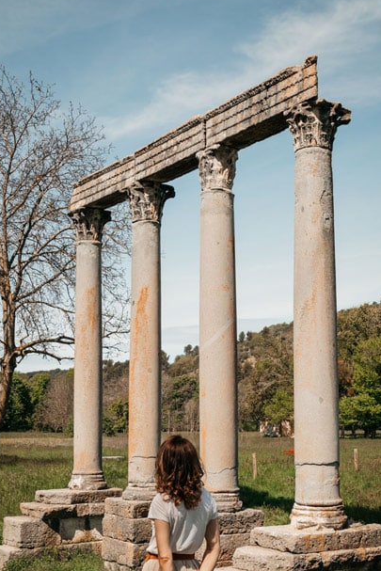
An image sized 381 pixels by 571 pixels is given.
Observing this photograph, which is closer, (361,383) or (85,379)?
(85,379)

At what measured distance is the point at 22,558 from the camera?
37.8ft

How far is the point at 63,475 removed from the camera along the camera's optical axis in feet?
56.9

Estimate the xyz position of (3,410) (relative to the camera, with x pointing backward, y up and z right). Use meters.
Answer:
(-21.39, -3.84, -5.75)

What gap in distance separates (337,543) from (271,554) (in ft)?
2.84

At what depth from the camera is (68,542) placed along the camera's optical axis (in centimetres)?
1230

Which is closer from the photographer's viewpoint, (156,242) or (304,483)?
(304,483)

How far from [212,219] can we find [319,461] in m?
4.14

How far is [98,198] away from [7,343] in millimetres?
8727

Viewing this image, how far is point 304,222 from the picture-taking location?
954 cm

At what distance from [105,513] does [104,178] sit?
6327 millimetres

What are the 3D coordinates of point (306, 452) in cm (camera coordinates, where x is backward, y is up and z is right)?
(-909, -219, 152)

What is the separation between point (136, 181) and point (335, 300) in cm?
507

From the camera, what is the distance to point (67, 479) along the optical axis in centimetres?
1697

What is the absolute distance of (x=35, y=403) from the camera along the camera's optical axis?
71979 millimetres

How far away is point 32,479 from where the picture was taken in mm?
16772

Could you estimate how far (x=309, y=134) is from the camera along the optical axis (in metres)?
9.73

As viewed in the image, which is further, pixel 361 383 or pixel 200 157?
pixel 361 383

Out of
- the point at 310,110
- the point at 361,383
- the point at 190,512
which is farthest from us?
the point at 361,383

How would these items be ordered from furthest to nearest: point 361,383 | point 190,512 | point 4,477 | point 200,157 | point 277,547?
point 361,383
point 4,477
point 200,157
point 277,547
point 190,512

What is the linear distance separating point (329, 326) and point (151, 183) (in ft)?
16.4

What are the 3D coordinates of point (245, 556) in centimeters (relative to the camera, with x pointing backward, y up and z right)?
(-836, -332, 67)

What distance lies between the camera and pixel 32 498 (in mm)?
15407
